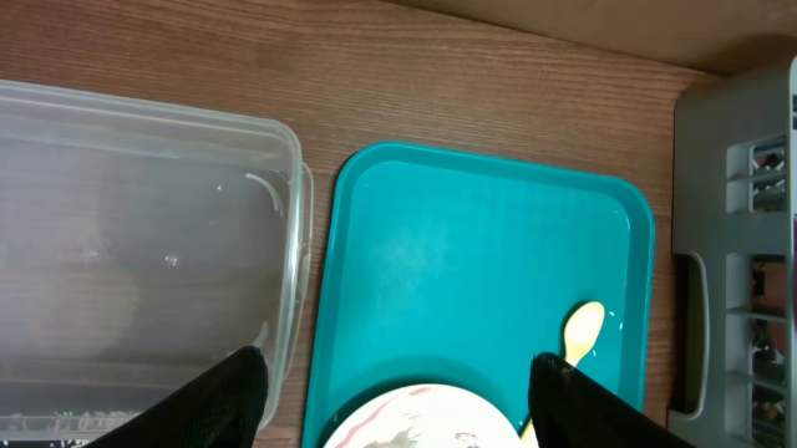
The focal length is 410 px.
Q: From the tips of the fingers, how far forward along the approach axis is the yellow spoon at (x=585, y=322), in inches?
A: 8.7in from the fingertips.
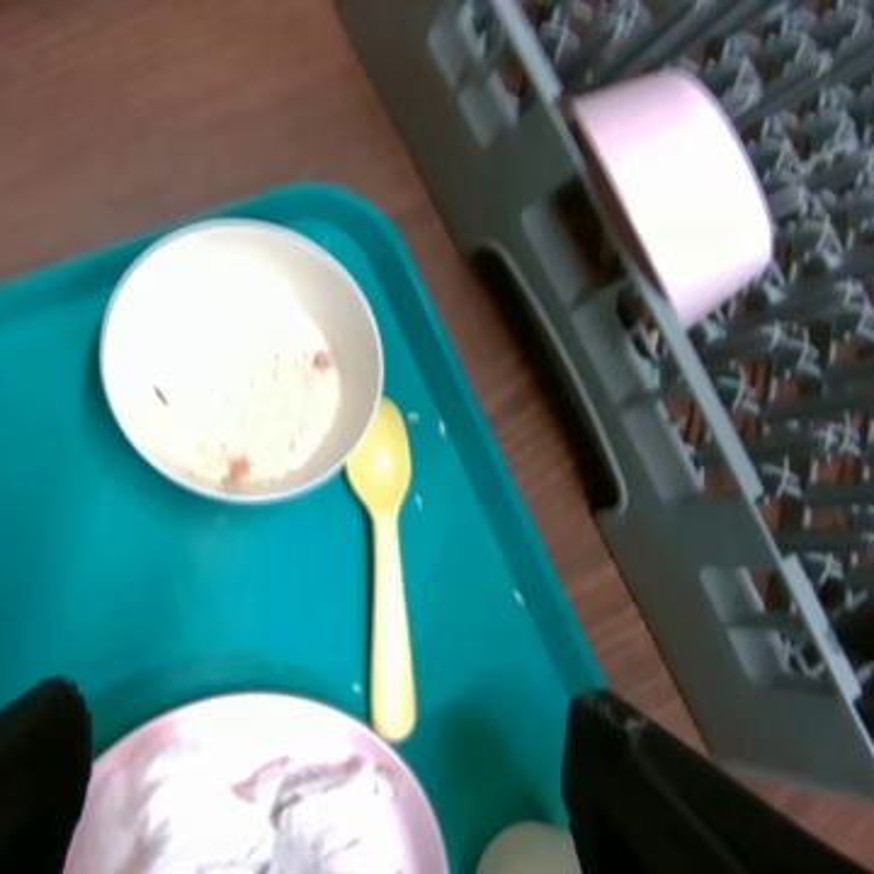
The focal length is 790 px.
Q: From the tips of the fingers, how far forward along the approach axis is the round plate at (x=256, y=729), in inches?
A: 7.1in from the fingertips.
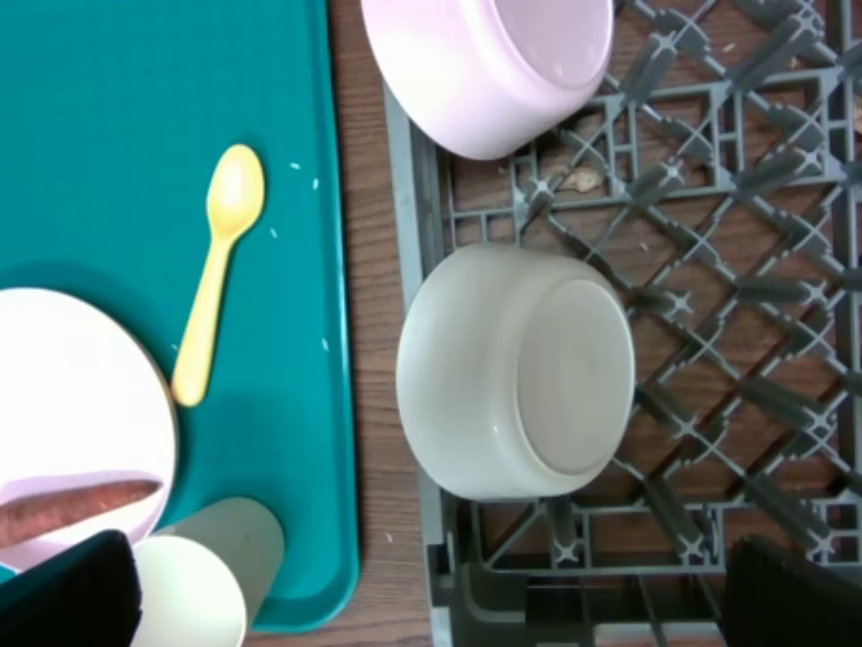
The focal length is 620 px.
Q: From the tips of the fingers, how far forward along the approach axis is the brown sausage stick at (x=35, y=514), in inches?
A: 9.1in from the fingertips.
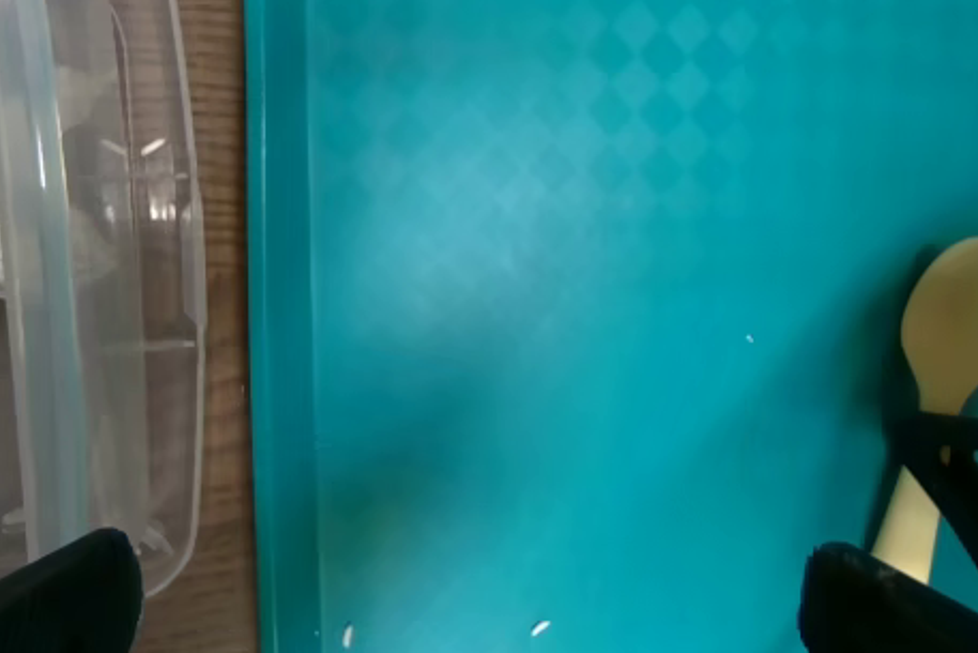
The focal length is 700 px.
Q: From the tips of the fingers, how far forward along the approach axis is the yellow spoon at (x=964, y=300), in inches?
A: 5.8in from the fingertips.
